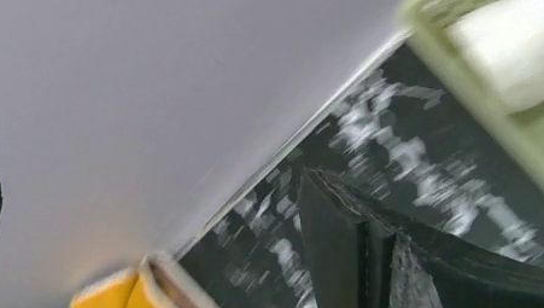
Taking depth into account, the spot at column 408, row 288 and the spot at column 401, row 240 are 0.01 metres apart.
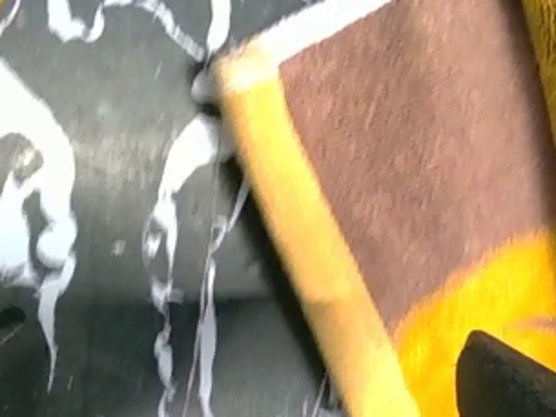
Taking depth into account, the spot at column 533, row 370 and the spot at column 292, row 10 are 0.09 metres apart.
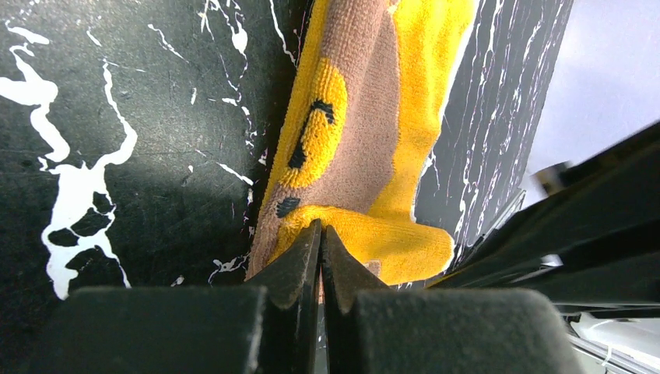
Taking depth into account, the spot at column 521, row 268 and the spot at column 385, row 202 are 0.07 metres apart.
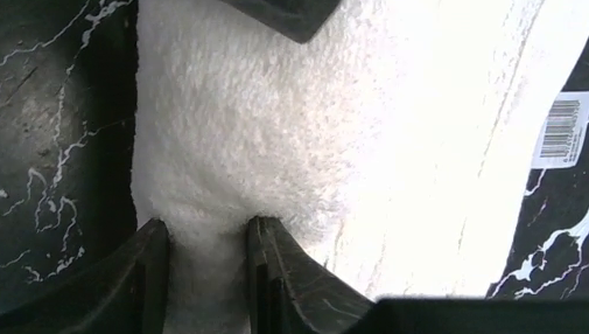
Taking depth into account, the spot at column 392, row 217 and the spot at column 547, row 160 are 0.08 metres apart.
